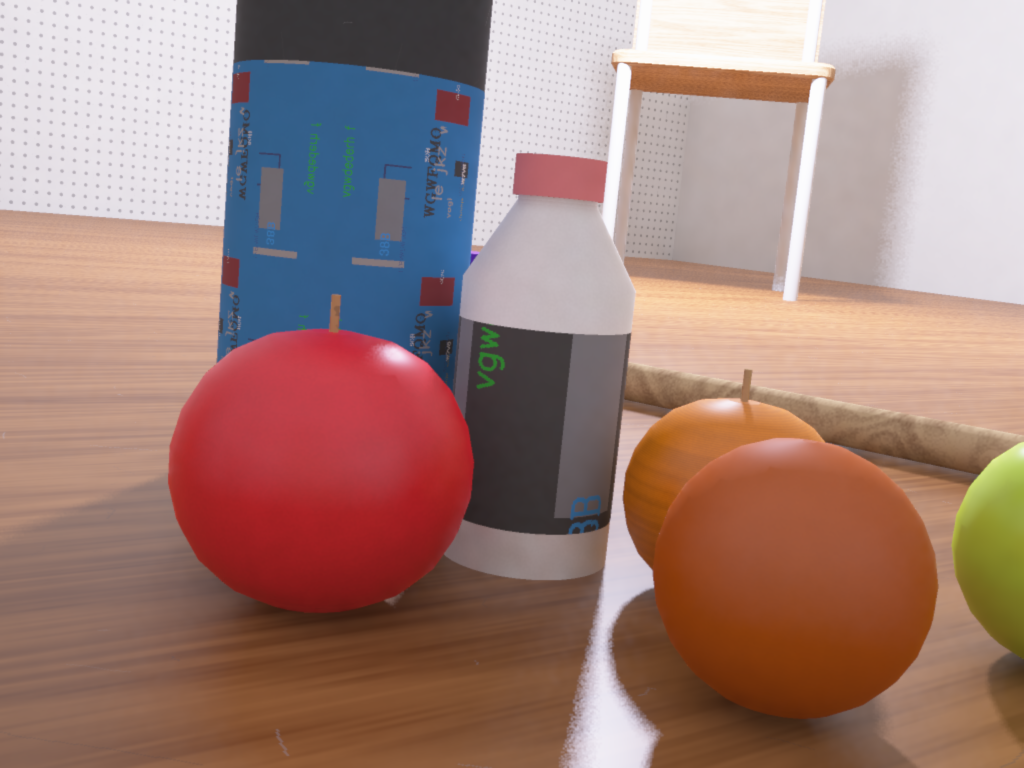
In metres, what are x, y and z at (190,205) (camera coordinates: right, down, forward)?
(-0.960, -0.533, 3.258)

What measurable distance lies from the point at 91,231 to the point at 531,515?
6.978 ft

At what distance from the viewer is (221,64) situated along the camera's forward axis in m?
3.24

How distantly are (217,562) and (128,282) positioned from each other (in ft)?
3.32

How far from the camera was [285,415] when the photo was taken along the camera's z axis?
269 mm

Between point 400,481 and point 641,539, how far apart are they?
93 millimetres

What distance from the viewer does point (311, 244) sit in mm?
351

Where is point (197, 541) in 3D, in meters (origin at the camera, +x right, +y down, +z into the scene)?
(-0.081, 0.041, 0.281)

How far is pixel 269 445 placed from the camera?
0.874 feet

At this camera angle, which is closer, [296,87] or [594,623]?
[594,623]

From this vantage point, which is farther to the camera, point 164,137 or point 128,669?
point 164,137

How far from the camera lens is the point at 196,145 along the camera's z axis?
3.24 meters

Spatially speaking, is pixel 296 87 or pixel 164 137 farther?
pixel 164 137

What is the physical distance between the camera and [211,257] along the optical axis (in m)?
1.79

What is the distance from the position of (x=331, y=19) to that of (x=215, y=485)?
0.16 meters

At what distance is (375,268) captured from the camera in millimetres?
355

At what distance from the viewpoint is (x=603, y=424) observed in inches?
13.70

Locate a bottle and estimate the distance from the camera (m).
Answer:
[543,377], 0.337 m
